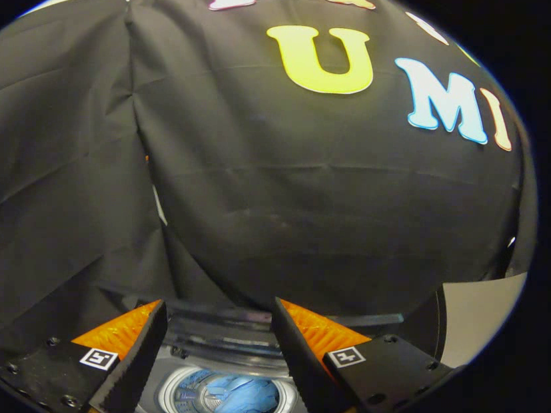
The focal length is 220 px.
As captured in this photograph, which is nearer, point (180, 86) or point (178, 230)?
point (180, 86)

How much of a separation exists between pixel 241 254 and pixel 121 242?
42.4cm

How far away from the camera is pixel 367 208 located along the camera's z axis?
68.8cm

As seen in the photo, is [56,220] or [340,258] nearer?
[56,220]

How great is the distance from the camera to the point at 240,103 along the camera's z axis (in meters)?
0.571

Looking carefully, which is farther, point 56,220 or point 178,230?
point 178,230

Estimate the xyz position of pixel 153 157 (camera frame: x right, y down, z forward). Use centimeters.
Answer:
(-39.7, -19.8, 63.2)

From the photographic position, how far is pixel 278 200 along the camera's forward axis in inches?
27.57

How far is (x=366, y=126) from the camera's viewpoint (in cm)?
58.8

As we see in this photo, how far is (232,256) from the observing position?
75.1 centimetres

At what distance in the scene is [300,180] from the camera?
26.63 inches

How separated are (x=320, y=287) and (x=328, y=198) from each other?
0.401 metres

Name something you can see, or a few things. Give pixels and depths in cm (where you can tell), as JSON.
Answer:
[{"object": "washing machine", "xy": [224, 372]}, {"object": "lid", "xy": [224, 328]}, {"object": "booth wall", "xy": [257, 204], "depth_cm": 70.2}, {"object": "drum", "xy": [190, 390]}, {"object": "blue garment", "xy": [246, 398]}]

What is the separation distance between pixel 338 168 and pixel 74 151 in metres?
0.790

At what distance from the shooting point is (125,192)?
585 mm

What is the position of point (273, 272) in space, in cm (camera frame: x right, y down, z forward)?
(0.0, 27.8, 78.2)

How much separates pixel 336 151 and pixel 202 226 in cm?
52.1

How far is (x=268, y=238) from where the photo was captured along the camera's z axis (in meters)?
0.732
